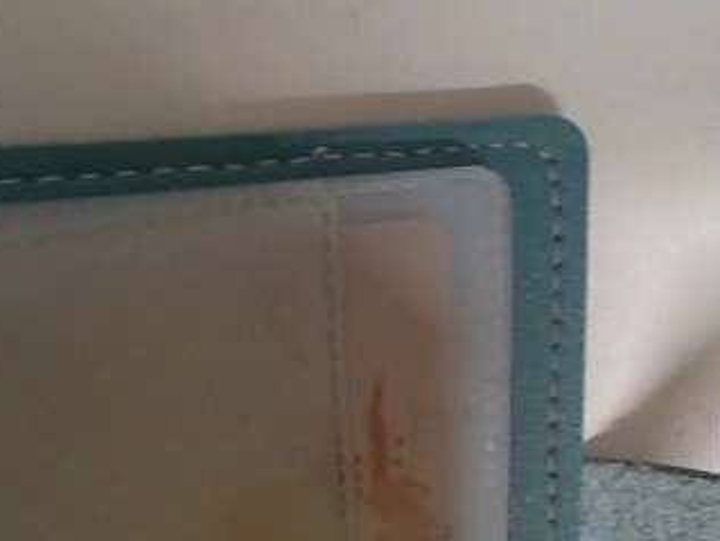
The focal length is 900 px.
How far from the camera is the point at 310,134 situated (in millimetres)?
84

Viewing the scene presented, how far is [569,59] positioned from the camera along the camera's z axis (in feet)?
0.30

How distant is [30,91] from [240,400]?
0.03 meters

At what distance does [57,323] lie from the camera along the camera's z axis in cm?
7.6

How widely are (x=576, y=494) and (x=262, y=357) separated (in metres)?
0.04

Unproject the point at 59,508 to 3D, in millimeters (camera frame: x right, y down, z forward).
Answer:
(-26, 21, 78)

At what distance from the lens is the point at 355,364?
8.5cm

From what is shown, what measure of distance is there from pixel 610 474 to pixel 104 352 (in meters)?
0.06

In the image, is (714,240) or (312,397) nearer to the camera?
(312,397)

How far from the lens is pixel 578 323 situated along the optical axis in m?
0.10

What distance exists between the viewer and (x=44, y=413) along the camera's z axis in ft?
0.25

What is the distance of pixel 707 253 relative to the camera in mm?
105

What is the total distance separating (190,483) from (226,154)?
0.03 metres

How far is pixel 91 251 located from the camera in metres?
0.08

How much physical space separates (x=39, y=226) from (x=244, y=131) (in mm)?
20

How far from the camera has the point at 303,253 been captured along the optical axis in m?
0.08

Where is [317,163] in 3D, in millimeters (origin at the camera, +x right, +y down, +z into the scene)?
(-4, -10, 85)

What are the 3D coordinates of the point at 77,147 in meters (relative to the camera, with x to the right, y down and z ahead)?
(-0.024, -0.010, 0.079)

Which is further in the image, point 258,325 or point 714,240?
point 714,240

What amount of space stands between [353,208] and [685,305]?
0.153 ft
